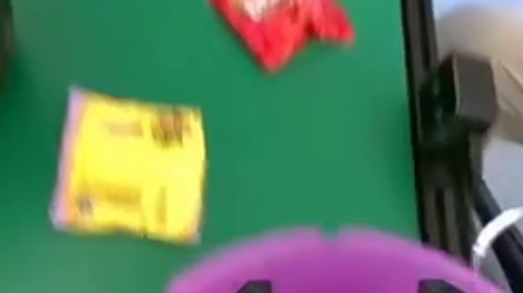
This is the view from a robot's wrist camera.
**Question:** If the arm must stay on the far side of the yellow candy packet at (134, 156) from the red packet at (282, 10), which side of the yellow candy packet at (134, 156) should it be on, left or right?
**Answer:** left

**Question:** Suppose the camera faces due south. Is the yellow candy packet at (134, 156) on the west or east side of the red packet at (282, 10)?
**Answer:** east

**Question:** One statement says the purple bucket at (345, 276) is right of the image centre; another says it is left. Which should be rejected, the first or the second?
**Answer:** the second

**Question:** Suppose I mirror this picture across its vertical axis. Would the purple bucket at (345, 276) then appear on the right or left?
**Answer:** left

